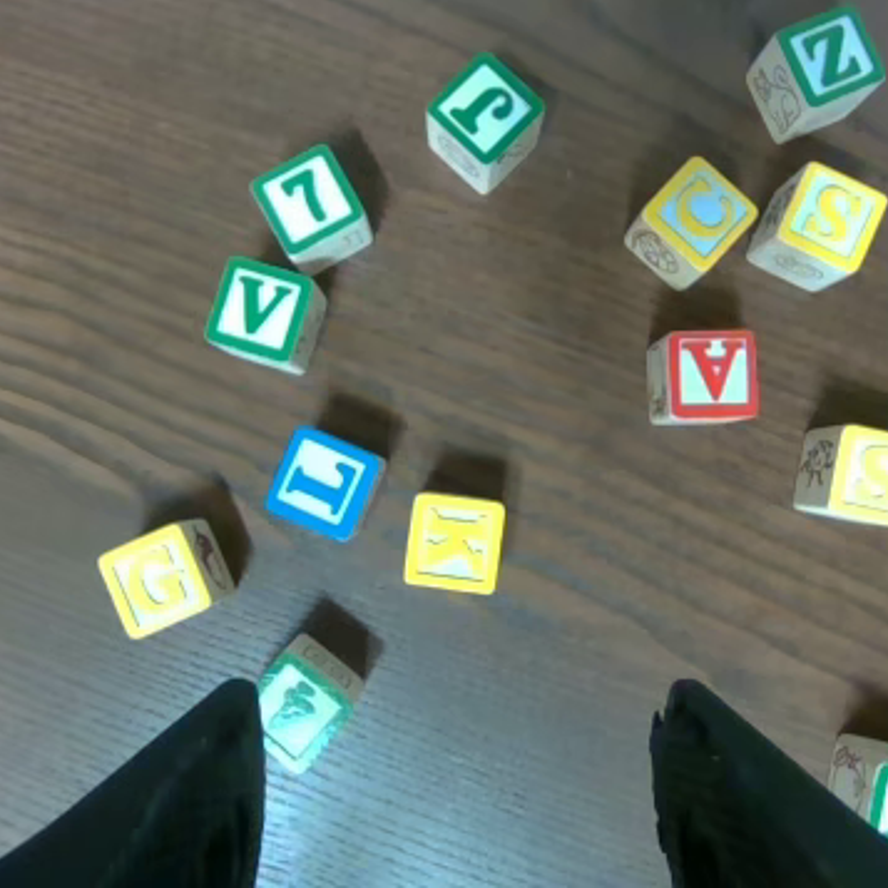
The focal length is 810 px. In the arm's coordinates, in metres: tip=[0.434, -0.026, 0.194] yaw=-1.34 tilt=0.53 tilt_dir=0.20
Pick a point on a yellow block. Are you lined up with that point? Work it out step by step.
Yellow block: pixel (456, 523)
Spot straight below the gripper: (439, 582)
Offset right in the picture ≈ 0.006 m
Offset up in the picture ≈ 0.019 m
Picture right, in the arm's axes = (cos(yaw), sin(yaw)) = (cos(-1.34), sin(-1.34)) = (0.229, -0.973)
Picture up, in the arm's axes = (-sin(yaw), cos(yaw)) = (0.973, 0.229)
Move = offset right × picture right + offset up × picture up = 0.006 × (0.229, -0.973) + 0.019 × (0.973, 0.229) = (0.020, -0.001) m
Goal = tip + move = (0.434, -0.026) + (0.020, -0.001) = (0.454, -0.027) m
Distance to move = √(0.020² + (-0.001)²) = 0.02002 m
Lined up (within 0.02 m)? 0.02002 ≥ 0.02, so no
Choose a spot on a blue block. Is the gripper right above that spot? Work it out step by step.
Blue block: pixel (329, 476)
Spot straight below the gripper: (439, 582)
Offset right in the picture ≈ -0.036 m
Offset up in the picture ≈ 0.034 m
Picture right, in the arm's axes = (cos(yaw), sin(yaw)) = (cos(-1.34), sin(-1.34)) = (0.229, -0.973)
Picture up, in the arm's axes = (-sin(yaw), cos(yaw)) = (0.973, 0.229)
Move = offset right × picture right + offset up × picture up = -0.036 × (0.229, -0.973) + 0.034 × (0.973, 0.229) = (0.025, 0.043) m
Goal = tip + move = (0.434, -0.026) + (0.025, 0.043) = (0.459, 0.017) m
Distance to move = √(0.025² + 0.043²) = 0.050 m
Lined up (within 0.02 m)? 0.050 ≥ 0.02, so no
